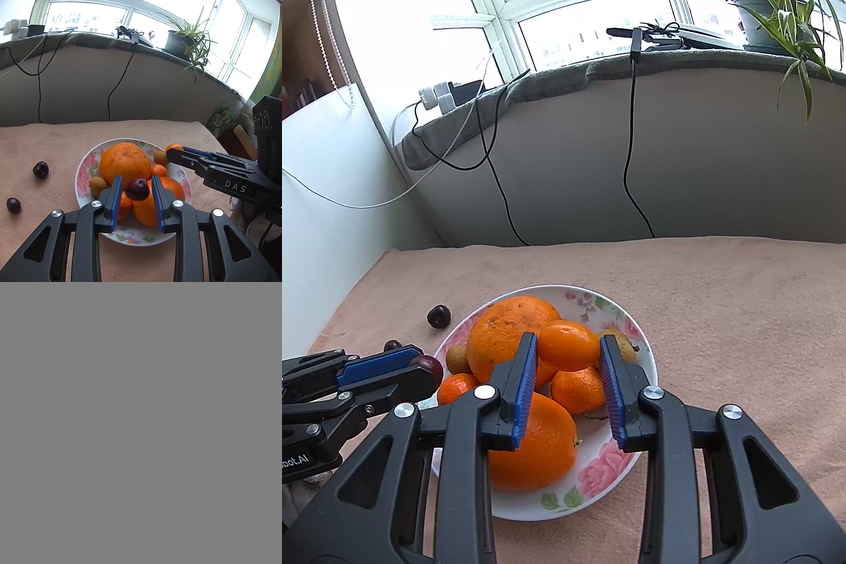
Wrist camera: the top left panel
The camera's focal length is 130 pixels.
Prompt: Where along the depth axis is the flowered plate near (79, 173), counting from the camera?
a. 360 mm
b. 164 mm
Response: b. 164 mm

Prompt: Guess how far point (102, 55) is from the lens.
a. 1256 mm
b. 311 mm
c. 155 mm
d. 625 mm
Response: b. 311 mm

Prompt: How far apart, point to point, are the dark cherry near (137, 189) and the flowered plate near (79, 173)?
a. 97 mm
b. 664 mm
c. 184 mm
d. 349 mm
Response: a. 97 mm

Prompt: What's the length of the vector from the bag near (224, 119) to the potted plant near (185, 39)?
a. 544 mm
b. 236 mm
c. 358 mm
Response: a. 544 mm

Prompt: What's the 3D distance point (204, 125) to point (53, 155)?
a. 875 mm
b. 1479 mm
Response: a. 875 mm

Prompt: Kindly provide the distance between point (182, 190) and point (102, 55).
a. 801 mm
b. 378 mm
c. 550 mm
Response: b. 378 mm

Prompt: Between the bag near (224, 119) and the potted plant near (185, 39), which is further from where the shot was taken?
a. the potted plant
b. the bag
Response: b. the bag

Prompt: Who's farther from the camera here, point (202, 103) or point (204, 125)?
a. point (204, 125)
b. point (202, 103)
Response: a. point (204, 125)

